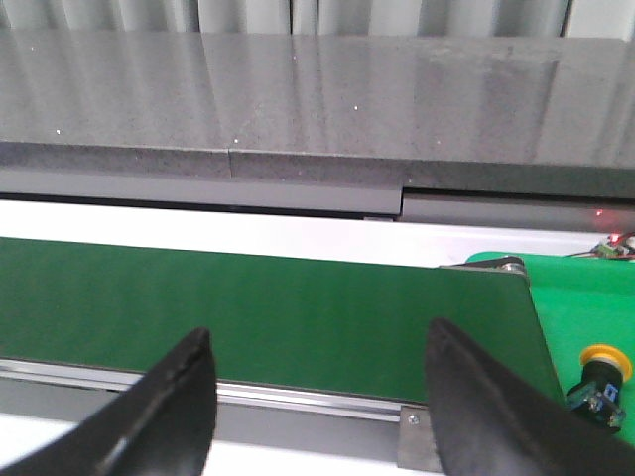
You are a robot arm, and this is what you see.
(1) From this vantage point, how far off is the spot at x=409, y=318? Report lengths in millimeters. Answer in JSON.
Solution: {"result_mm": 398}
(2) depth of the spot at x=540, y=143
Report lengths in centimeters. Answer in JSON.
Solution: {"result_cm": 60.0}
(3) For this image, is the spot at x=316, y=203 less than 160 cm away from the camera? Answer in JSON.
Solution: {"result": true}
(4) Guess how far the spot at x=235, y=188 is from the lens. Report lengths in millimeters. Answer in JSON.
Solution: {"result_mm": 644}
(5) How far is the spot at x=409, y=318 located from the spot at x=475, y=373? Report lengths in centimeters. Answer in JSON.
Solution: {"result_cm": 31.9}
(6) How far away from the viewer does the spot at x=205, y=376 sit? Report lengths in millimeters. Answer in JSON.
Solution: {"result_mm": 96}
